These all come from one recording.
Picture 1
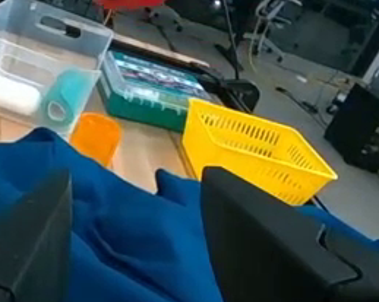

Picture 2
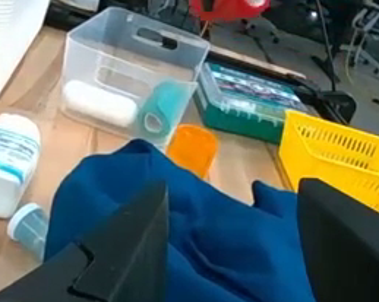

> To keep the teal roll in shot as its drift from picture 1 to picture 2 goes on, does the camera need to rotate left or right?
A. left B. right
B
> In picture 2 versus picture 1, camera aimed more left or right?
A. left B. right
A
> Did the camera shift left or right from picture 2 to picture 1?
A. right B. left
A
